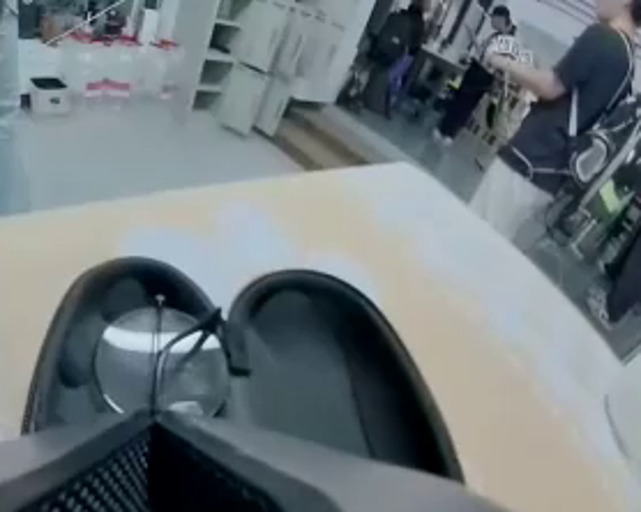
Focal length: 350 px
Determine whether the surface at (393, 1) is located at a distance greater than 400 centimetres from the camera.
No
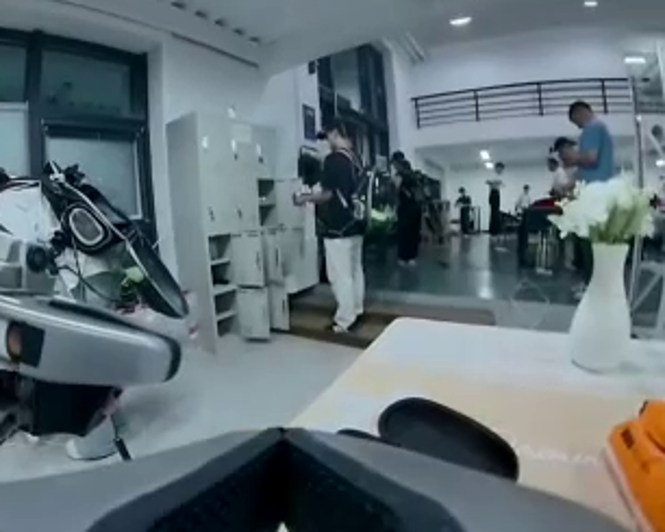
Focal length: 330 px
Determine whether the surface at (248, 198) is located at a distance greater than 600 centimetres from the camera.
No
